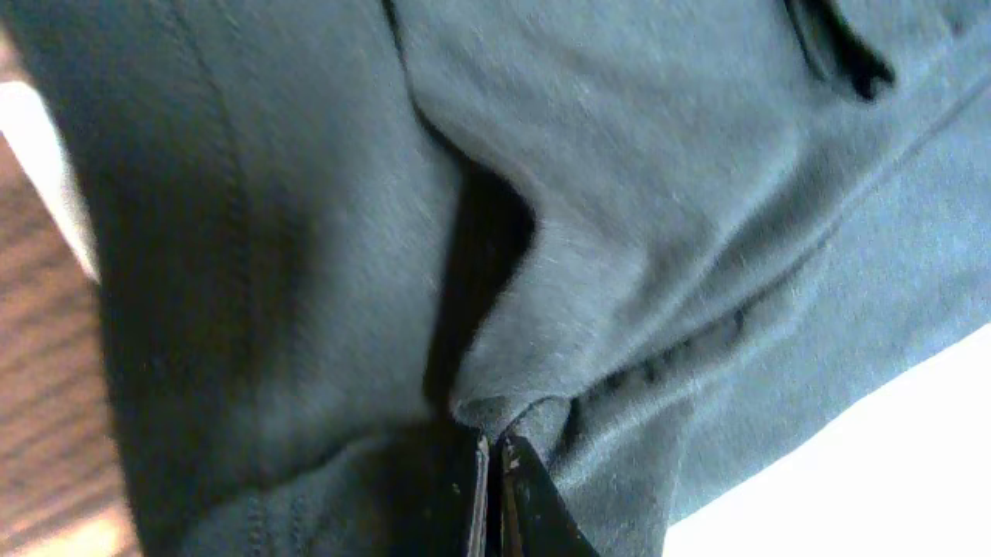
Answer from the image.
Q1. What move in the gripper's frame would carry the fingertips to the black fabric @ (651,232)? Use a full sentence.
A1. Using the gripper's own axes, the move from the fingertips to the black fabric @ (651,232) is 3.6 cm to the right, 3.1 cm up and 3.8 cm forward.

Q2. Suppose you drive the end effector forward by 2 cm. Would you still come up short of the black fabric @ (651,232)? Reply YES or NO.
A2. YES.

